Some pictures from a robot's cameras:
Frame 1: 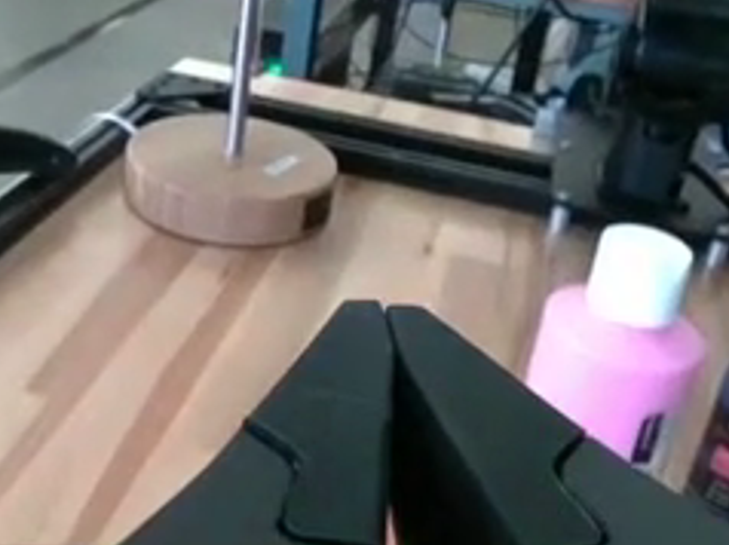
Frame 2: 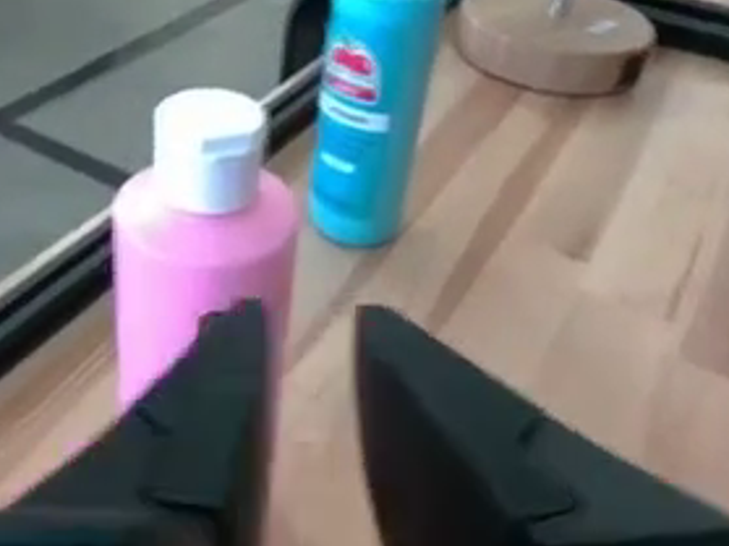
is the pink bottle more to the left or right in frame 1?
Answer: right
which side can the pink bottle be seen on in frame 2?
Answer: left
